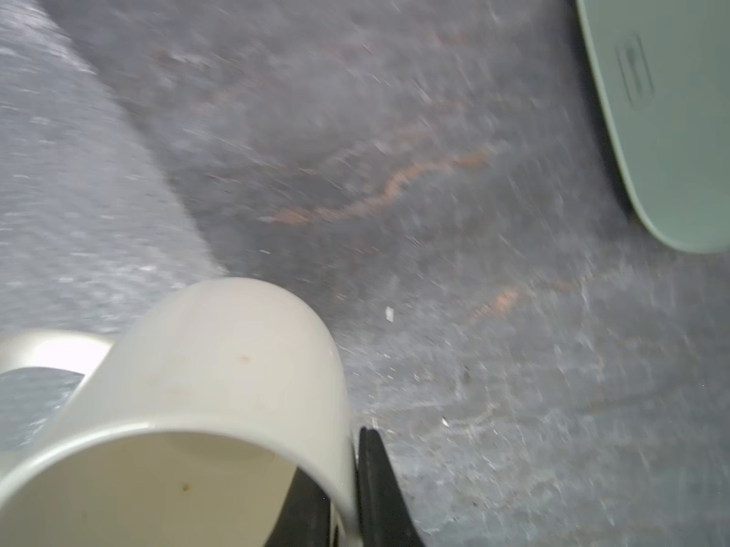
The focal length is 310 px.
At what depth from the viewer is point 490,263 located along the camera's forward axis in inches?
9.05

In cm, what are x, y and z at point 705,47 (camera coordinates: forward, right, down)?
(17.0, 17.2, -10.7)

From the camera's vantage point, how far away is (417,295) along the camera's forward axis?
0.730 ft

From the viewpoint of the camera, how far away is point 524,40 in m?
0.238

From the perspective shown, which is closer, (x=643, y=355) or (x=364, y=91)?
(x=364, y=91)

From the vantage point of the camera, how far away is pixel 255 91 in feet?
0.695

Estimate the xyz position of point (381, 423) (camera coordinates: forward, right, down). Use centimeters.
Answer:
(21.7, 1.1, 9.8)

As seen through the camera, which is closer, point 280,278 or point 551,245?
point 280,278

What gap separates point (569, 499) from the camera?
233 millimetres

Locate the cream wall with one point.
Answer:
(221, 379)

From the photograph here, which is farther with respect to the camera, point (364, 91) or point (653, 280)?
point (653, 280)

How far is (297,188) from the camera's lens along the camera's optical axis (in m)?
0.214

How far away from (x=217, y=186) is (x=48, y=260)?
122 mm

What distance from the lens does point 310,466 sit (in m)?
0.066

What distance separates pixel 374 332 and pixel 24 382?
23.7cm

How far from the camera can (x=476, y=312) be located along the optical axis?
0.747 ft

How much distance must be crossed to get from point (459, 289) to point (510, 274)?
0.129ft

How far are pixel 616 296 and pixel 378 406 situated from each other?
7.54 inches
